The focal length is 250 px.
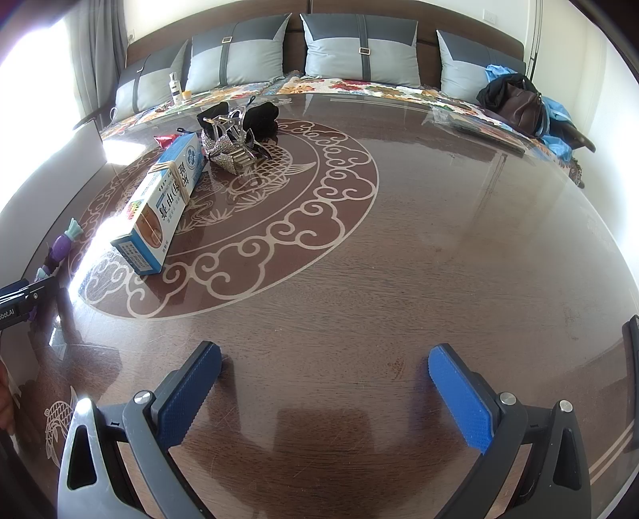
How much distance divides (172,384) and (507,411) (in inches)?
4.41

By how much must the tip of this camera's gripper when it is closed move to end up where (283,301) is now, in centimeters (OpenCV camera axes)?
(-2.3, -2.1, 0.3)

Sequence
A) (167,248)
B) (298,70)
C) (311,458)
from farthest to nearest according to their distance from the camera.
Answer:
(298,70) > (167,248) > (311,458)

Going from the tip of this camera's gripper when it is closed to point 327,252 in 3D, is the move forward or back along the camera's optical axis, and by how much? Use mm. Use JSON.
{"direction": "forward", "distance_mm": 23}

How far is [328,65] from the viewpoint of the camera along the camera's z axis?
2.710 ft

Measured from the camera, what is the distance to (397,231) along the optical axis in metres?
0.164

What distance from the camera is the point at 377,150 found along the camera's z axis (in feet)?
0.790

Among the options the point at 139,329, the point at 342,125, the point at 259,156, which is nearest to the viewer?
the point at 139,329

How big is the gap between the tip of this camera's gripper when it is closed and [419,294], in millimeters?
60

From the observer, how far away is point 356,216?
6.81 inches

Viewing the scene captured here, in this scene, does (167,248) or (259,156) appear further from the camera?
(259,156)

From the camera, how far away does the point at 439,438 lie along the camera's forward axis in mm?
87

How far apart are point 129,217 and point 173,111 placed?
100.9 cm

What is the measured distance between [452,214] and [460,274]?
63 millimetres

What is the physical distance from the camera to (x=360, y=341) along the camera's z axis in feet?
0.388

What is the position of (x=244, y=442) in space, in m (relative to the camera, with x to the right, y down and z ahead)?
(-0.036, 0.076, 0.087)

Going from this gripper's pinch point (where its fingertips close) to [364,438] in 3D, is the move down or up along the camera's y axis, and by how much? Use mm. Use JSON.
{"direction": "down", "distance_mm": 36}

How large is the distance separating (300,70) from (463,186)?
120.8 centimetres

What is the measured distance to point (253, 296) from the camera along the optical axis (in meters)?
0.133

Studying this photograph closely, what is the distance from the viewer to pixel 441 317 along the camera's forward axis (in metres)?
0.125

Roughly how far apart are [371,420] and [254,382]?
0.187 ft

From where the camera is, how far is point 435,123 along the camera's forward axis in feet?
1.064

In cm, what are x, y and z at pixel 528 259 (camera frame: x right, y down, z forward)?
(17.0, -1.2, 15.2)

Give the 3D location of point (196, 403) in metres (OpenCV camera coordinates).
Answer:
(-0.050, 0.051, 0.077)

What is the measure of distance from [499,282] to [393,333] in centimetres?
9.1

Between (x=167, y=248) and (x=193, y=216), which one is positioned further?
(x=193, y=216)
